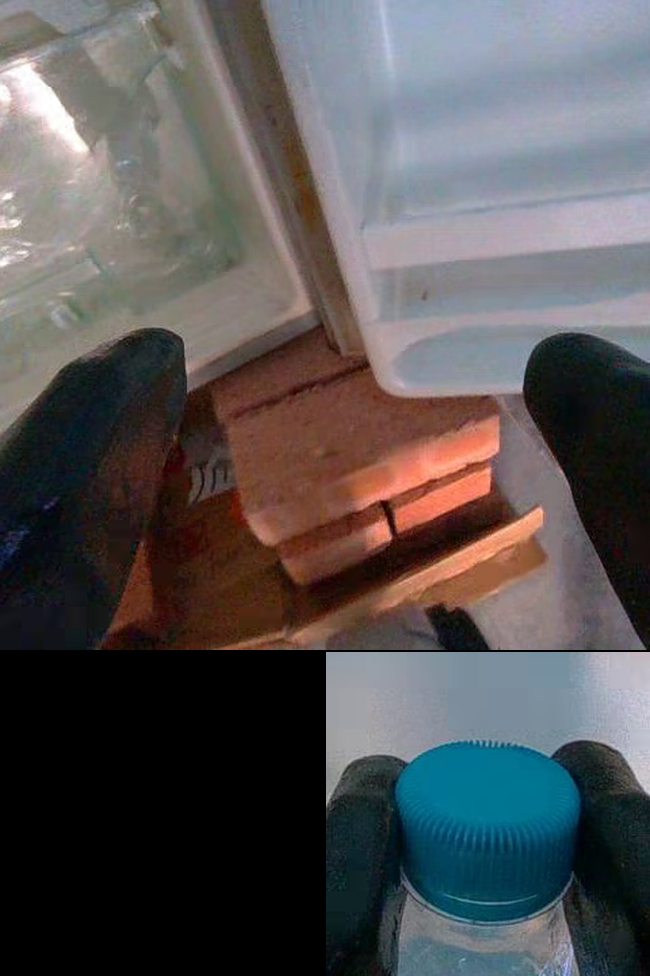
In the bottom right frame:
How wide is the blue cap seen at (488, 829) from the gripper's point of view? 0.025 meters
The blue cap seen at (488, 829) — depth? 0.070 meters
